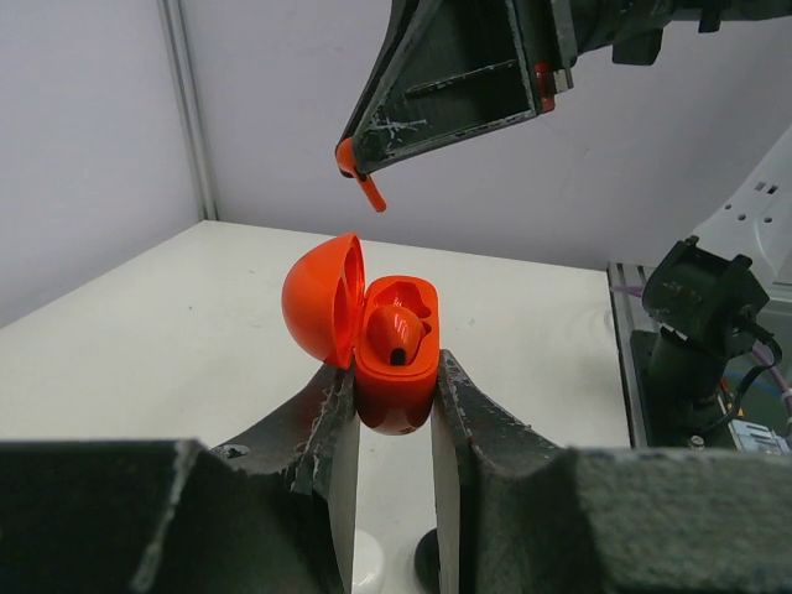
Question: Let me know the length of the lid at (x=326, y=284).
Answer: 3 centimeters

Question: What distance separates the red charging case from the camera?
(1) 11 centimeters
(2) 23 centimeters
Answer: 1

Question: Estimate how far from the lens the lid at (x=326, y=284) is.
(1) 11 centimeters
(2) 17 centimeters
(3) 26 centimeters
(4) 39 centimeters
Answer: 1

